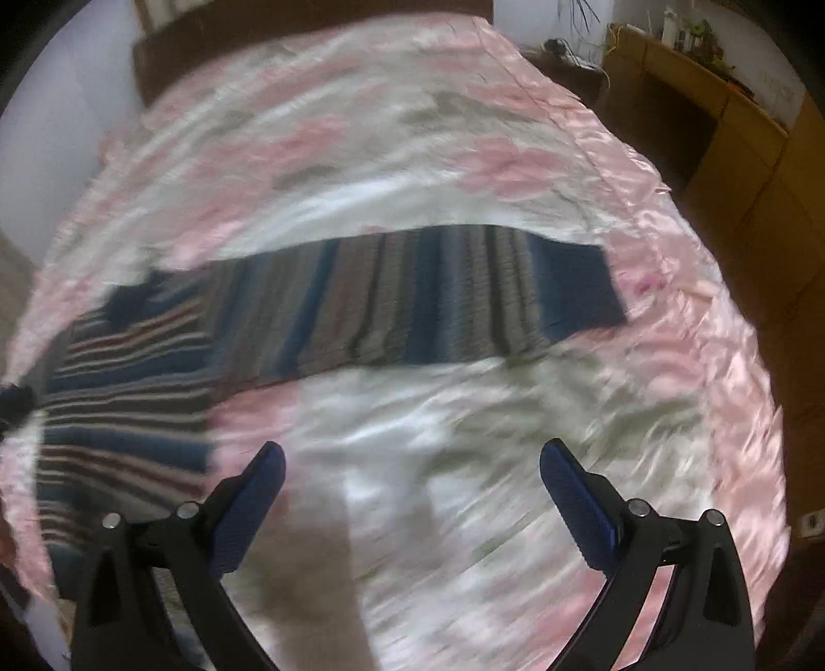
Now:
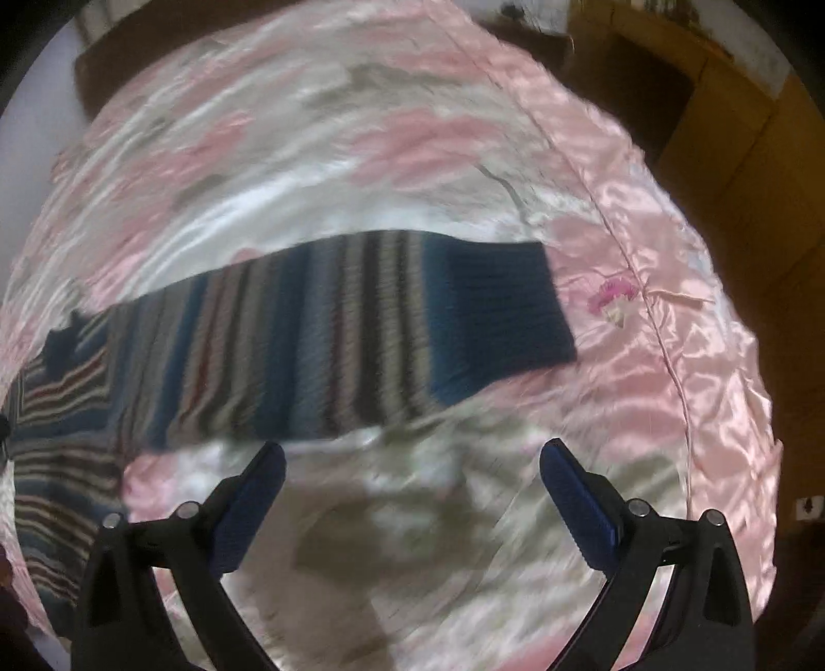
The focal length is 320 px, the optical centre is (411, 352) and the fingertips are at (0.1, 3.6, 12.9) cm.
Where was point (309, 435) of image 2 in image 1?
[450, 359]
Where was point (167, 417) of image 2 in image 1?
[297, 348]
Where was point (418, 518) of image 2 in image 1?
[535, 421]
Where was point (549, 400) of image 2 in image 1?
[614, 345]
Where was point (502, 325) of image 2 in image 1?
[581, 295]
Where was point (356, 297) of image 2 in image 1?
[483, 266]
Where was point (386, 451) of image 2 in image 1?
[510, 373]
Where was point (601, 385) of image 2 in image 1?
[645, 341]
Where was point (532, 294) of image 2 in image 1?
[598, 279]
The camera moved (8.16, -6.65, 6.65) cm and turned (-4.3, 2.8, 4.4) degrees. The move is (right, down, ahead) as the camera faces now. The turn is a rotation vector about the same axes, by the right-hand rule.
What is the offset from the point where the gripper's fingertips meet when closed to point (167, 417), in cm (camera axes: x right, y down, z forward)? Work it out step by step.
Match in image 1: (297, 348)
Lens distortion: too large to triangulate
Depth ~ 19.8 cm
Right of the camera ~ -19.7 cm
Down from the camera ~ 5.2 cm
Offset = (right, down, depth) - fingertips = (-19.7, 5.2, 19.8) - (0.1, 3.6, 12.9) = (-19.8, 1.6, 6.9) cm
Would the fingertips close on that exact spot? no
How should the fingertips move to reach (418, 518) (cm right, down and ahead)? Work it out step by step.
Match in image 1: (535, 421)
Lens distortion: too large to triangulate
Depth ~ 16.5 cm
Right of the camera ~ 0.4 cm
Down from the camera ~ 9.5 cm
Offset = (right, down, depth) - fingertips = (0.4, 9.5, 16.5) - (0.1, 3.6, 12.9) = (0.3, 5.9, 3.6) cm
Would the fingertips close on that exact spot? no
